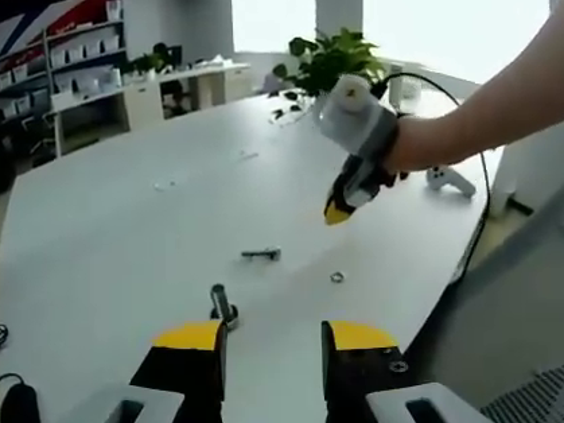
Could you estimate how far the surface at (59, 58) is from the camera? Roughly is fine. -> ~135 inches
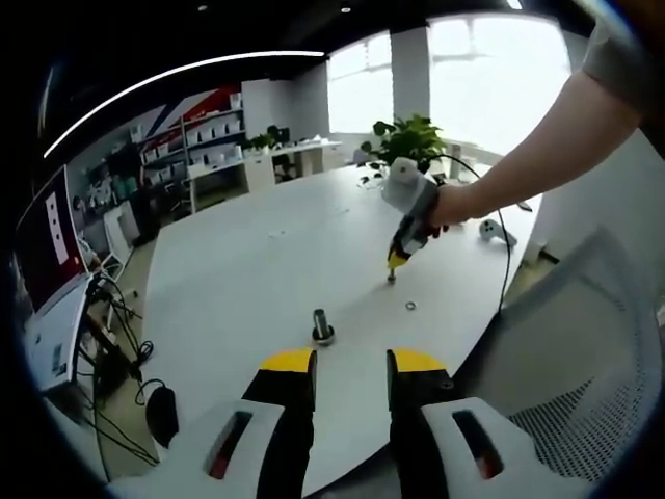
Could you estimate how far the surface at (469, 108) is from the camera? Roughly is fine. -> ~70 inches
